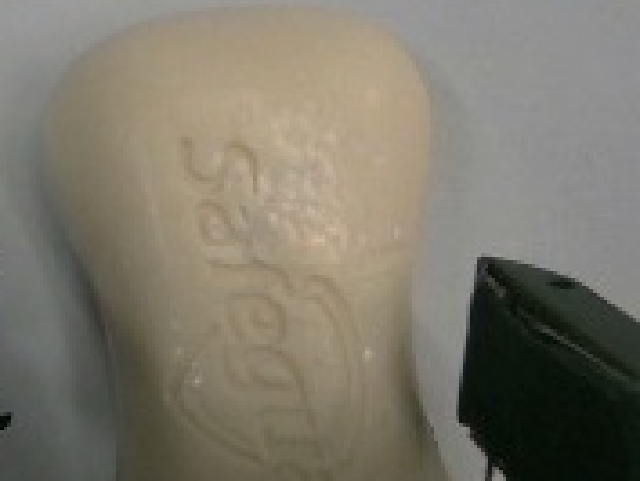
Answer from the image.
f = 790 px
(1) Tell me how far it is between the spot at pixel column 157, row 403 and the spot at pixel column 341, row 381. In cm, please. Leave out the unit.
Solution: 2.3
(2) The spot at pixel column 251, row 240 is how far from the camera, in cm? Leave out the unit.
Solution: 9.7
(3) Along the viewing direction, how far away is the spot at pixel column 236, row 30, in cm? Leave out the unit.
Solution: 10.3
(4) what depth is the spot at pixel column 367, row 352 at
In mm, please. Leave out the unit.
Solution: 101
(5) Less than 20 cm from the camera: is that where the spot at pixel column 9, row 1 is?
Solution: yes
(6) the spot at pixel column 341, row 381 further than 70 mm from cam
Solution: yes
